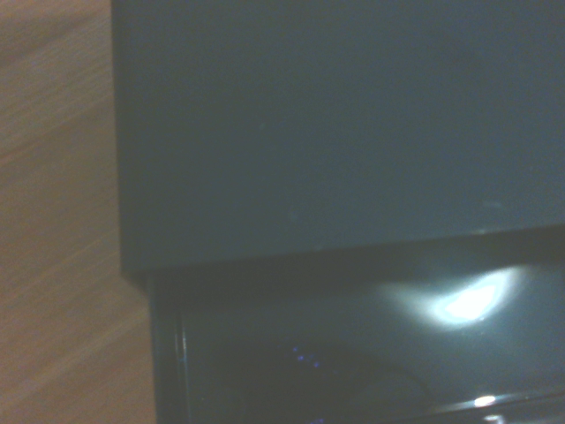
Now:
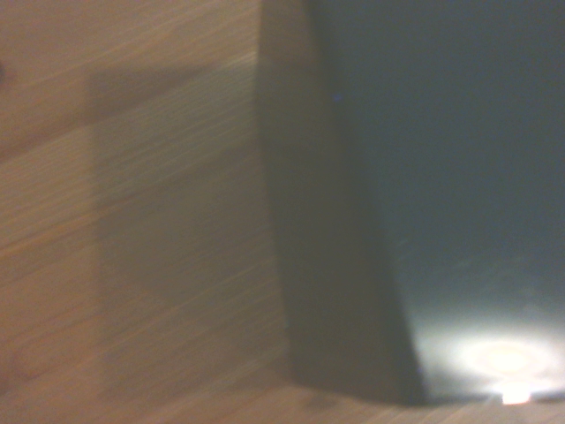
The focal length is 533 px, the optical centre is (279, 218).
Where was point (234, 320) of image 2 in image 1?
[118, 270]
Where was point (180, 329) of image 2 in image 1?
[62, 285]
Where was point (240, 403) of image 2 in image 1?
[128, 350]
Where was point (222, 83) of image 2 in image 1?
[93, 37]
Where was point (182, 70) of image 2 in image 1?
[52, 27]
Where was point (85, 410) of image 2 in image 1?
out of view
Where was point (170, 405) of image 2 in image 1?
[56, 359]
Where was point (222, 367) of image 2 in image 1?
[108, 318]
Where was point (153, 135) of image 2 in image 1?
[24, 95]
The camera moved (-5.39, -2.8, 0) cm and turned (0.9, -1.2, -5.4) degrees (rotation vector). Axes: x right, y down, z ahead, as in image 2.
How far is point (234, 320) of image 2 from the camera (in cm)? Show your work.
Match in image 1: (118, 270)
Lens distortion: small
Without the rotation = (118, 270) rotated by (-0.9, 1.2, 5.4) degrees = (125, 263)
Shift in x = 125 - 234 = -109 px
Pixels from centre = 125 - 279 = -154 px
Depth = (focal length * move right - pixels from centre * move ahead) / shift = (533 * (-5.39) - (-154) * 0) / (-109) = (-2872.87 - 0) / (-109) = -2872.87 / (-109) = 26.4 cm
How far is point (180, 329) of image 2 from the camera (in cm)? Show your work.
Match in image 1: (62, 285)
Lens distortion: small
Without the rotation = (62, 285) rotated by (-0.9, 1.2, 5.4) degrees = (69, 273)
Shift in x = 69 - 180 = -111 px
Pixels from centre = 69 - 279 = -210 px
Depth = (focal length * move right - pixels from centre * move ahead) / shift = (533 * (-5.39) - (-210) * 0) / (-111) = (-2872.87 - 0) / (-111) = -2872.87 / (-111) = 25.9 cm
